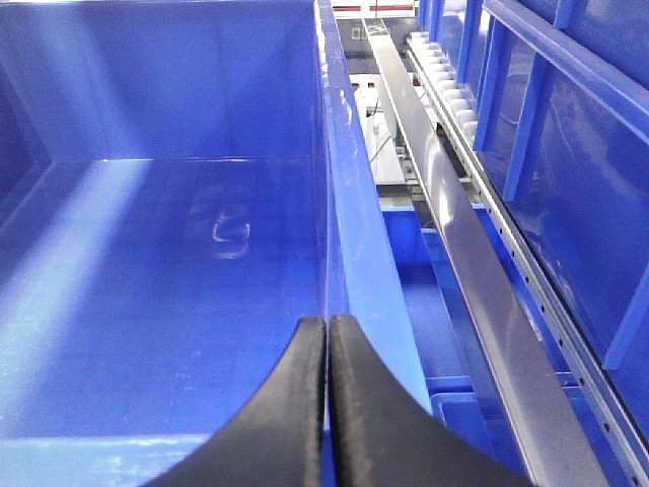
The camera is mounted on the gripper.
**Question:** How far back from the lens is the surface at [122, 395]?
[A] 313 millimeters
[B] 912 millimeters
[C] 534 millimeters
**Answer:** [A] 313 millimeters

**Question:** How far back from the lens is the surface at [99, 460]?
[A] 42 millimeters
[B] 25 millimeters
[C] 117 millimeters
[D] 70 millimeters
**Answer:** [C] 117 millimeters

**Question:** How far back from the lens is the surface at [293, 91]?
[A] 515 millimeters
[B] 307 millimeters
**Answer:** [A] 515 millimeters

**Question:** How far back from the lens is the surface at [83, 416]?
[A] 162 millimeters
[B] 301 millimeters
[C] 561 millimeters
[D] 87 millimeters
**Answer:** [B] 301 millimeters

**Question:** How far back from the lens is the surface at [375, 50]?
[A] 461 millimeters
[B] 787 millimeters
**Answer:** [B] 787 millimeters

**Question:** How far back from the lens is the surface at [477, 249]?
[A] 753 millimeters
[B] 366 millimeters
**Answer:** [B] 366 millimeters

